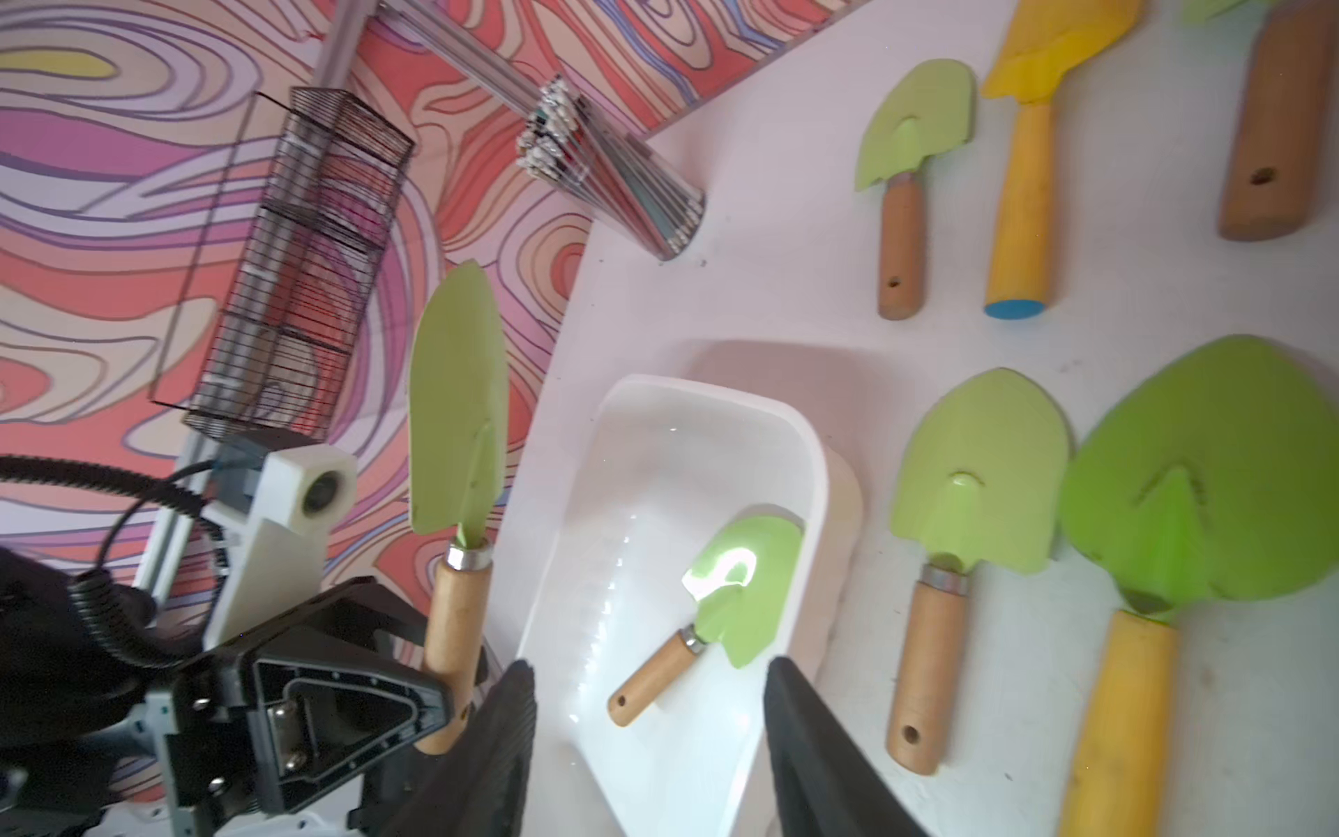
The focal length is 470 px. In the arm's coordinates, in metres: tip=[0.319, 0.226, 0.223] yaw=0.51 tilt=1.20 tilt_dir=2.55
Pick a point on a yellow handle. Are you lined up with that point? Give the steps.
Yellow handle: at (1113, 797)
Going straight down, the gripper lands at: (995, 701)
Error right in the image ≈ 0.035 m
Error up in the image ≈ -0.027 m
Image right, in the arm's axes = (cos(yaw), sin(yaw)) = (cos(0.51), sin(0.51)) = (0.873, 0.488)
Image up, in the arm's axes = (-sin(yaw), cos(yaw)) = (-0.488, 0.873)
Move = error right · image right + error up · image up = 0.035 · (0.873, 0.488) + (-0.027) · (-0.488, 0.873) = (0.044, -0.006) m
New position = tip + move = (0.319, 0.226) + (0.044, -0.006) = (0.363, 0.220) m
Length of the move = √(0.044² + (-0.006)²) = 0.044 m
Lined up (within 0.02 m)? 0.044 ≥ 0.02, so no
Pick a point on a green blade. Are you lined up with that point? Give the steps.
Green blade: at (457, 364)
Going straight down, the gripper lands at: (995, 701)
Error right in the image ≈ -0.082 m
Error up in the image ≈ 0.105 m
Image right, in the arm's axes = (cos(yaw), sin(yaw)) = (cos(0.51), sin(0.51)) = (0.873, 0.488)
Image up, in the arm's axes = (-sin(yaw), cos(yaw)) = (-0.488, 0.873)
Move = error right · image right + error up · image up = -0.082 · (0.873, 0.488) + 0.105 · (-0.488, 0.873) = (-0.123, 0.052) m
New position = tip + move = (0.319, 0.226) + (-0.123, 0.052) = (0.196, 0.278) m
Length of the move = √((-0.123)² + 0.052²) = 0.134 m
Lined up (within 0.02 m)? 0.134 ≥ 0.02, so no
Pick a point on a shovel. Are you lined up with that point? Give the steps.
Shovel: at (987, 451)
Going straight down, the gripper lands at: (995, 701)
Error right in the image ≈ 0.033 m
Error up in the image ≈ 0.103 m
Image right, in the arm's axes = (cos(yaw), sin(yaw)) = (cos(0.51), sin(0.51)) = (0.873, 0.488)
Image up, in the arm's axes = (-sin(yaw), cos(yaw)) = (-0.488, 0.873)
Move = error right · image right + error up · image up = 0.033 · (0.873, 0.488) + 0.103 · (-0.488, 0.873) = (-0.021, 0.106) m
New position = tip + move = (0.319, 0.226) + (-0.021, 0.106) = (0.298, 0.332) m
Length of the move = √((-0.021)² + 0.106²) = 0.108 m
Lined up (within 0.02 m)? 0.108 ≥ 0.02, so no
